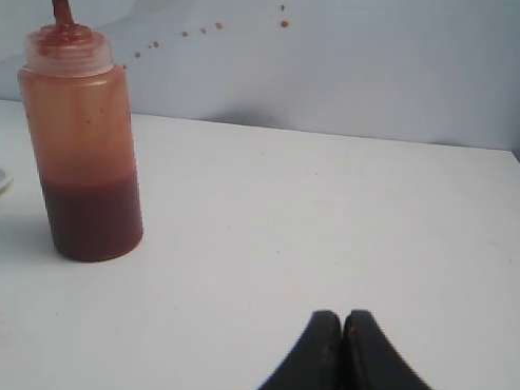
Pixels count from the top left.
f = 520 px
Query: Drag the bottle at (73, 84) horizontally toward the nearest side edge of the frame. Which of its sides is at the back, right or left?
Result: right
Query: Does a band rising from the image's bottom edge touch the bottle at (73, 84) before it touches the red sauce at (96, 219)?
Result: no
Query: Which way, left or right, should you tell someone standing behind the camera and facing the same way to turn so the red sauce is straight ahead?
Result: left
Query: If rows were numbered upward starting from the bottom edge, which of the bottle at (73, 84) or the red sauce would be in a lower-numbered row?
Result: the red sauce
